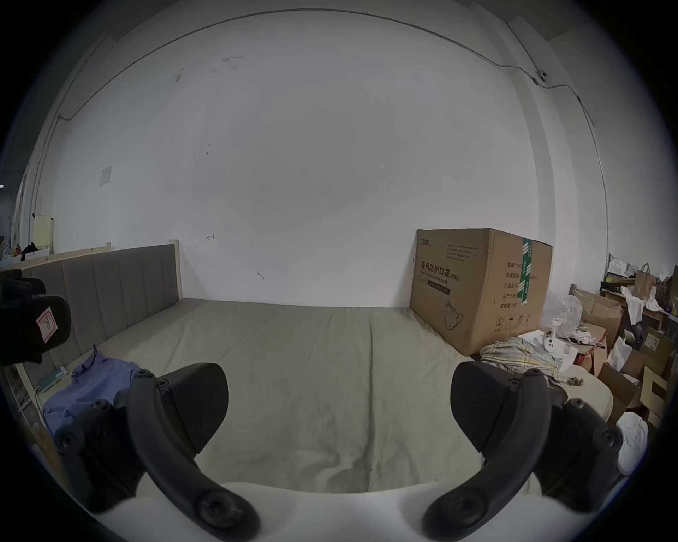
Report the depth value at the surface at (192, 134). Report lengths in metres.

About 0.891 m from the camera.

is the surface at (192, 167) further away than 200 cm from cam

nope

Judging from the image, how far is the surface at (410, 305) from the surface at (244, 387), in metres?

Close to 1.051 m.

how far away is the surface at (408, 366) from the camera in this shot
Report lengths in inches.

It's roughly 23.5 in from the lens.

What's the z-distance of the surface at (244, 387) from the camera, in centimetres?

Roughly 44.1 cm from the viewpoint.

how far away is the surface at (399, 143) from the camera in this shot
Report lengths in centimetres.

Estimated at 103.6 cm.

